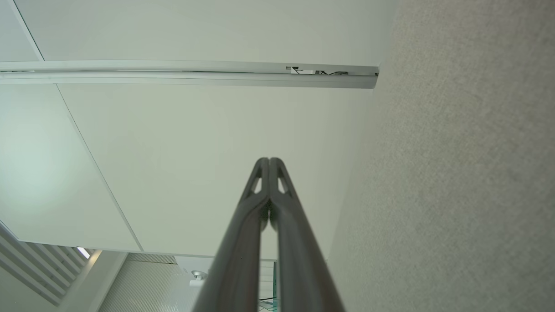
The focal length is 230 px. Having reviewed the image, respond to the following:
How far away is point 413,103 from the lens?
0.803ft

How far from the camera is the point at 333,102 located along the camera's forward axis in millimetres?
682

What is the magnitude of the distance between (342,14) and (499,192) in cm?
55.4

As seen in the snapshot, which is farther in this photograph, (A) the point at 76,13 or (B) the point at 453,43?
(A) the point at 76,13

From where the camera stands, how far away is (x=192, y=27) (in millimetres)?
579

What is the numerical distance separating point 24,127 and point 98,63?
0.479 meters

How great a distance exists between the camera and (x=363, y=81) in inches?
25.39

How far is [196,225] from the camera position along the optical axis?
1.085 meters

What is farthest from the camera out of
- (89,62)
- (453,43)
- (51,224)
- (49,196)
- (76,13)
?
(51,224)

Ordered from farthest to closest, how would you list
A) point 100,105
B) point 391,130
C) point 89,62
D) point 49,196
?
point 49,196 → point 100,105 → point 89,62 → point 391,130

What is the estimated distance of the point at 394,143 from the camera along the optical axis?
284mm

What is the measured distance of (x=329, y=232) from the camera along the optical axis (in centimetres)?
105.1

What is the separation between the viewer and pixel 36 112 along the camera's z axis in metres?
0.741

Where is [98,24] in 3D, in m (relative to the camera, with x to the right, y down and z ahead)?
(-0.497, -0.365, 0.575)

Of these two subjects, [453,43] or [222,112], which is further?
[222,112]

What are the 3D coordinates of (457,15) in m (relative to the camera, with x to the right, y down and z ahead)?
(0.152, -0.119, 0.181)

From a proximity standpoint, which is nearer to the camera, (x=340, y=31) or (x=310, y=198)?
(x=340, y=31)

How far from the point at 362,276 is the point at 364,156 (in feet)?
0.660

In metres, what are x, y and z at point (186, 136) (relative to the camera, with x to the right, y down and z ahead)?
(-0.329, -0.070, 0.788)

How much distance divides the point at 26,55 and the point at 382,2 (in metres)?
1.050

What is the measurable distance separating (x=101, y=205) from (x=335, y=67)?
3.863ft

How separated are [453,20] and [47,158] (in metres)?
1.297

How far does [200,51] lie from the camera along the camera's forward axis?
2.025ft
